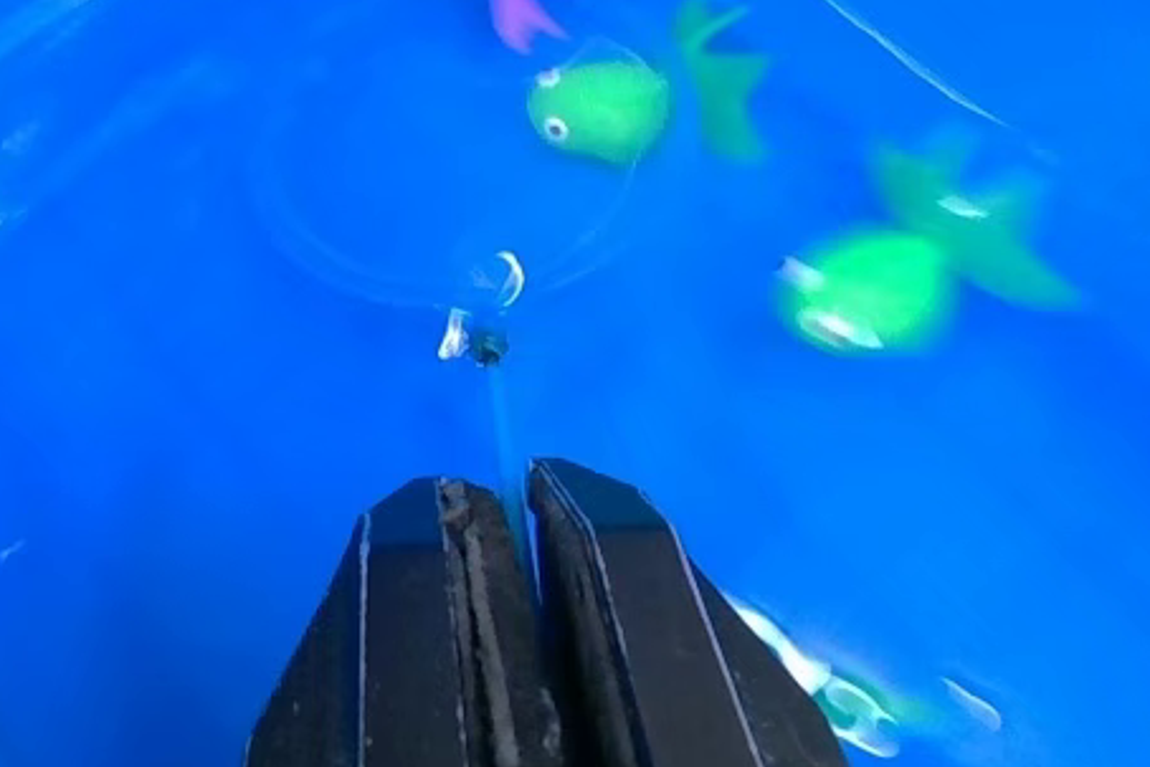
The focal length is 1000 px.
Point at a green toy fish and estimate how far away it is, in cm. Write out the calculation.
Location: (865, 292)
Edges: (783, 281), (1030, 213)
Size in pixels = √((1030 - 783)² + (281 - 213)²) = 256 px
Actual size ≈ 3.7 cm
Distance = focal length · actual size / size in pixels = 1000 · 3.7 / 256 = 14.5 cm
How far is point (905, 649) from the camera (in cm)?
12.9
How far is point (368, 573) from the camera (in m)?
0.07
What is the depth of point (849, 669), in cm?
12.9
